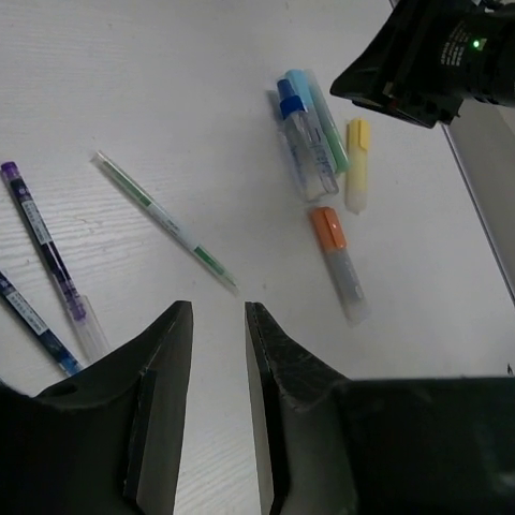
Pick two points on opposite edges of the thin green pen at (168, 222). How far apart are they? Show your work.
True span: about 15.0 cm
Edge pixels: (95, 154), (237, 286)
Span in pixels = sqrt((237 - 95)^2 + (286 - 154)^2) = 194 px
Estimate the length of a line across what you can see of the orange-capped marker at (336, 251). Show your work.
True span: about 11.9 cm
Edge pixels: (320, 208), (361, 319)
Span in pixels = sqrt((361 - 320)^2 + (319 - 208)^2) = 118 px
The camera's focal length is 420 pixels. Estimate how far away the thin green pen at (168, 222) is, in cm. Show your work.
Distance from the camera = focal length * true span / span in pixels = 420 * 15.0 / 194 = 32.5 cm
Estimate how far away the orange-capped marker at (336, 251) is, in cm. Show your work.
Distance from the camera = focal length * true span / span in pixels = 420 * 11.9 / 118 = 42.4 cm
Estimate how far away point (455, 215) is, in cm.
58.8
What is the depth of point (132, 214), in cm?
31.4
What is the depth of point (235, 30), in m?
0.433
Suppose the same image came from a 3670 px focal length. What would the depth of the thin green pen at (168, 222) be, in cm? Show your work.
Distance from the camera = focal length * true span / span in pixels = 3670 * 15.0 / 194 = 283.8 cm
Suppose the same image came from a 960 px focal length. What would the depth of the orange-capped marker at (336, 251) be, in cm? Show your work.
Distance from the camera = focal length * true span / span in pixels = 960 * 11.9 / 118 = 96.8 cm
